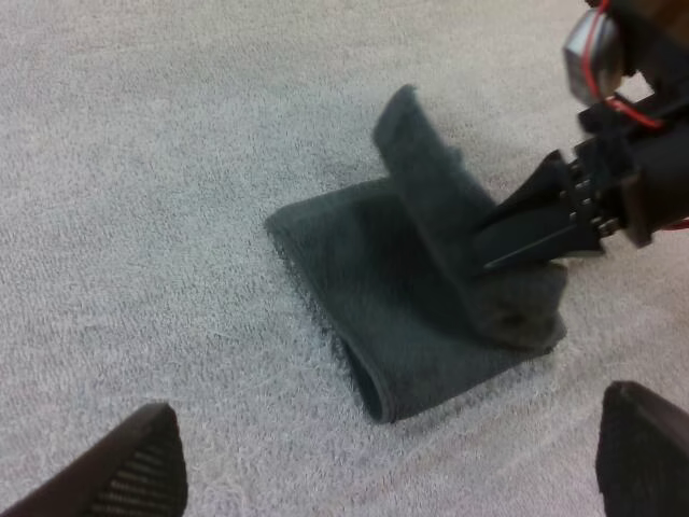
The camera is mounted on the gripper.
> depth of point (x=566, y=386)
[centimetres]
Roughly 42.0 centimetres from the viewpoint.
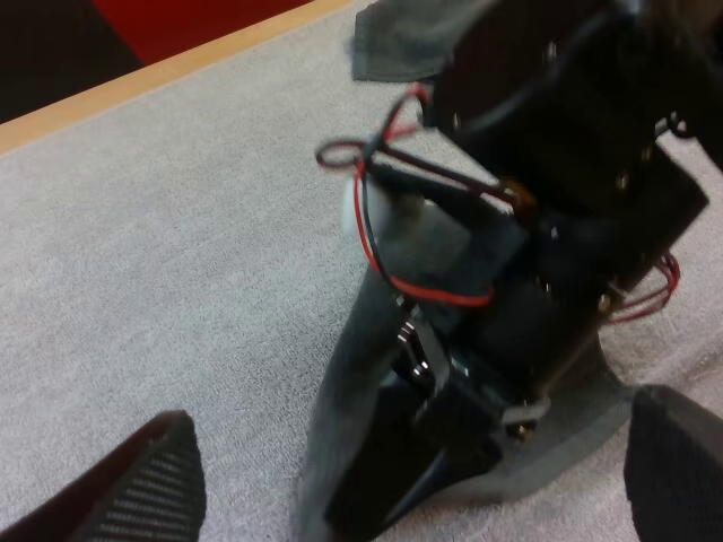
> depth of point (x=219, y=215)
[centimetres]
Roughly 55.6 centimetres from the viewpoint.
